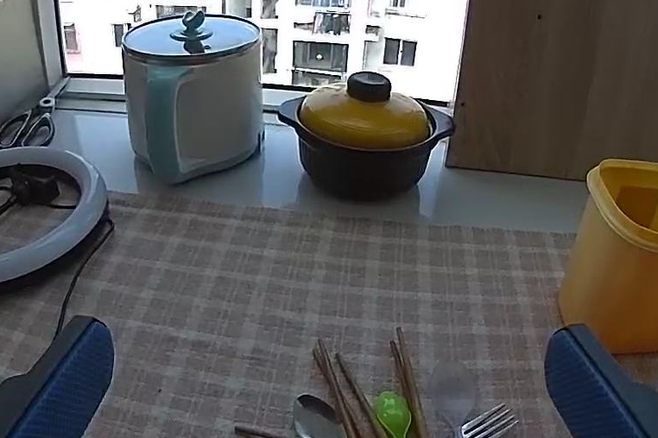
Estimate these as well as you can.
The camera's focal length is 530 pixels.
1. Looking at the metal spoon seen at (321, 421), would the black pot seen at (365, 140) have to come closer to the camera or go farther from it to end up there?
closer
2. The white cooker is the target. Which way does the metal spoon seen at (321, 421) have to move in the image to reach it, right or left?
left
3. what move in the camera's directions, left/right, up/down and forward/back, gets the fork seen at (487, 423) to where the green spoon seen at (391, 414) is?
2.8 in to the left, 0.5 in up, 0.2 in forward
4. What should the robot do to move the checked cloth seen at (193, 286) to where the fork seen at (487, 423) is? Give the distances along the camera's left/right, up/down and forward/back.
9.4 in to the right, 3.3 in down, 4.5 in back
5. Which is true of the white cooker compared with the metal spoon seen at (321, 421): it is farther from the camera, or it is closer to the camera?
farther
